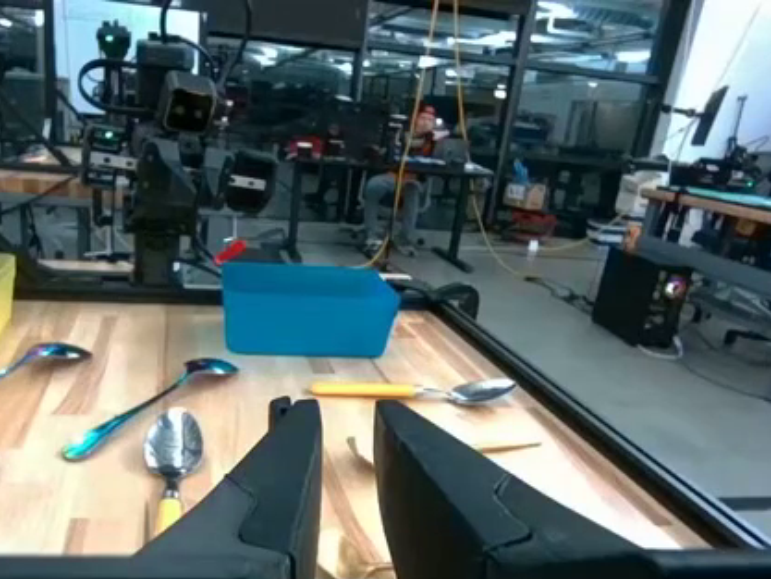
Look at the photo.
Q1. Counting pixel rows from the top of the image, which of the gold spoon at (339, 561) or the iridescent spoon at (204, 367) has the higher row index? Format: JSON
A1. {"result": "the gold spoon"}

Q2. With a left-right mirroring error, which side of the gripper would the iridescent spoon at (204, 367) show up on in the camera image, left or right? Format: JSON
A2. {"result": "right"}

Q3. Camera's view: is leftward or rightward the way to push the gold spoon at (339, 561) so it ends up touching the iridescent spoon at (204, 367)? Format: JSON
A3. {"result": "leftward"}

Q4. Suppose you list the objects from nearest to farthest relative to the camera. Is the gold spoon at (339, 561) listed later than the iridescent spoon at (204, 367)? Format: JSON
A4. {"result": "no"}

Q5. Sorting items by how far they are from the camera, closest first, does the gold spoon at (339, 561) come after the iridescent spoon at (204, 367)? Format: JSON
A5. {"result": "no"}

